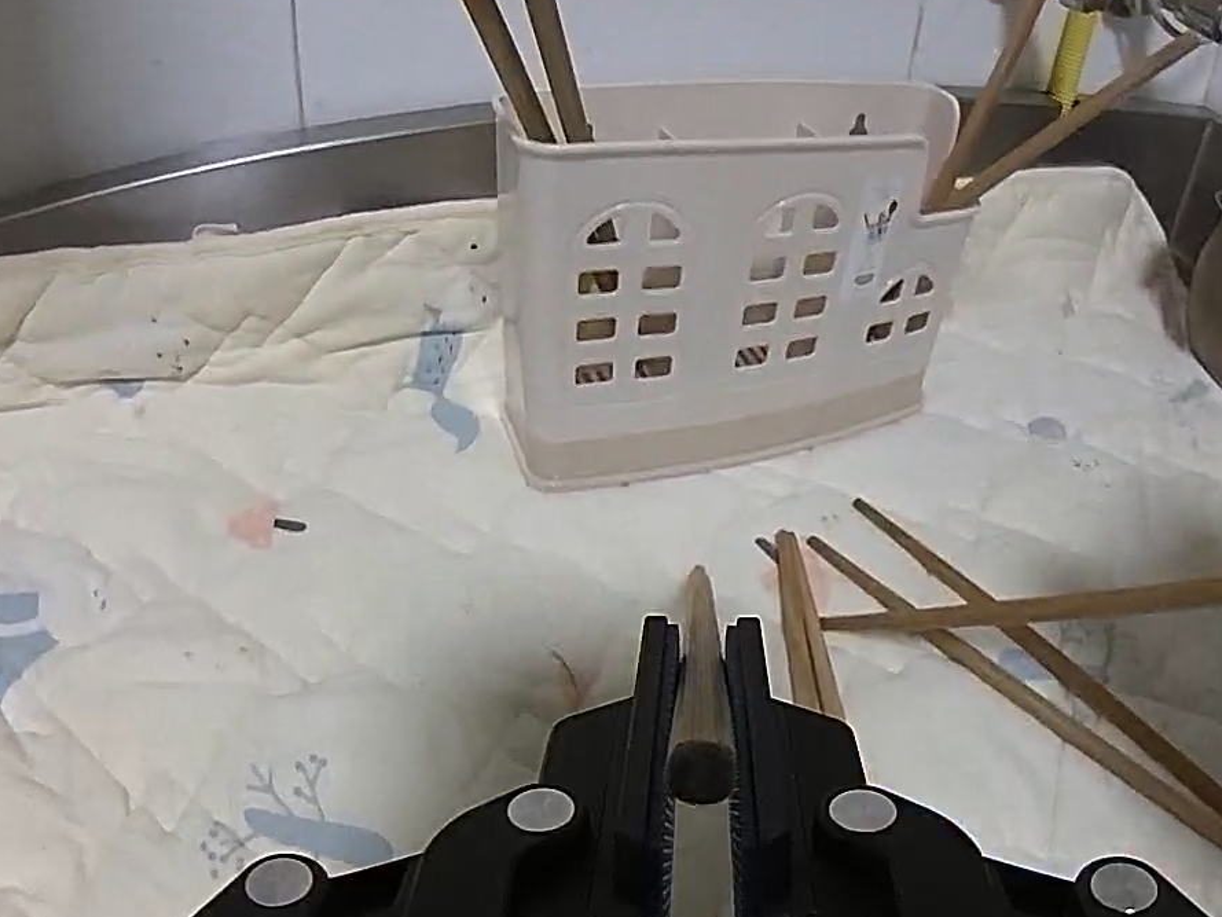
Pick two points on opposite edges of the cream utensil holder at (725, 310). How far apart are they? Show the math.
Actual size ≈ 15.5 cm
Edge pixels: (730, 83), (746, 460)
Size in pixels = √((746 - 730)² + (460 - 83)²) = 377 px
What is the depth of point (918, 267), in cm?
33.7
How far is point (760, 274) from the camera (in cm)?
30.1
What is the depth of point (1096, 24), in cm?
48.2
